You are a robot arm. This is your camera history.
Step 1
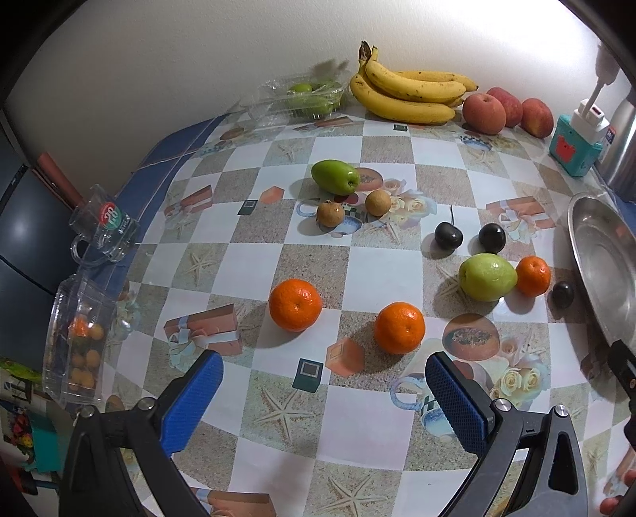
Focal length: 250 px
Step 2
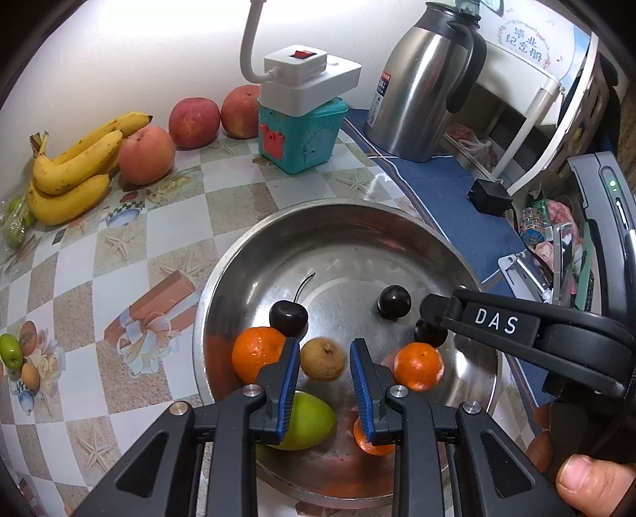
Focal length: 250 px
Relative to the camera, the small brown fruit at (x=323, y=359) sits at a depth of 12.4 centimeters.
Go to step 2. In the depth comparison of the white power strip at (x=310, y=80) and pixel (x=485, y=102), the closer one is the white power strip at (x=310, y=80).
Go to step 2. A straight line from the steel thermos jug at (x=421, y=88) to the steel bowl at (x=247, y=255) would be 31.6 centimeters long.
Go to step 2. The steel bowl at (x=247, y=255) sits 16.9 centimeters from the camera.
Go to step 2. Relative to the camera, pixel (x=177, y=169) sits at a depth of 23.6 centimeters.
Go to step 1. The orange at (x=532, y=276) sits 14.8 centimeters from the camera.
